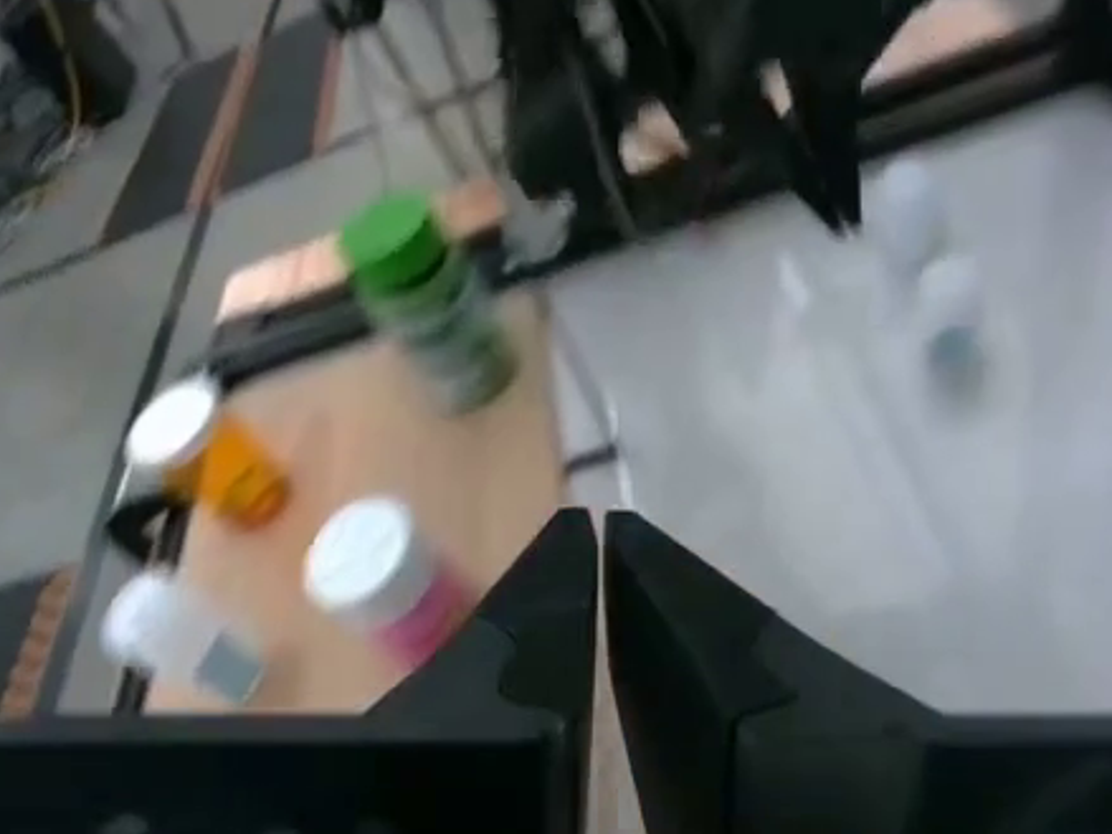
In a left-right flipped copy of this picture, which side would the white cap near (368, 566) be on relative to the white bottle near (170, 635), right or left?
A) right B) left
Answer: B
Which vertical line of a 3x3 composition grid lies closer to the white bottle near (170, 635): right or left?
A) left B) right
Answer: A
